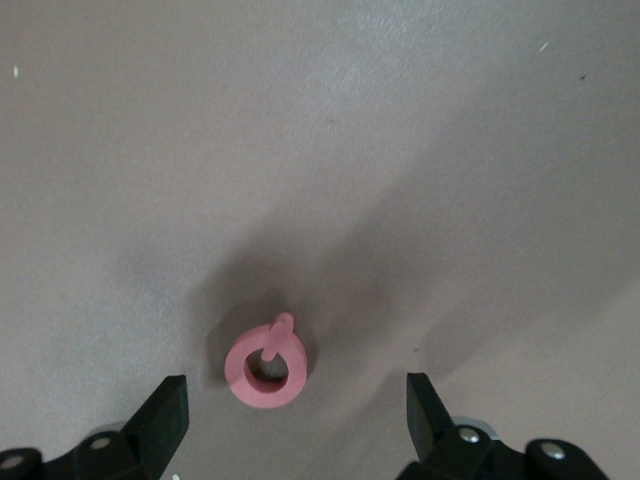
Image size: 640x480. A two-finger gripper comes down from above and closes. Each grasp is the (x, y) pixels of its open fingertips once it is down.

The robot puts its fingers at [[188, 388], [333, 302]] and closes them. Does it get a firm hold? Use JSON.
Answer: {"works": true}

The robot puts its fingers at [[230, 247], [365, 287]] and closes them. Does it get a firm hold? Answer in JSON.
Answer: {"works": false, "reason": "misses"}

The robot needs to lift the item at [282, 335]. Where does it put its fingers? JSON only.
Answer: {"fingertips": [[203, 343], [331, 383]]}

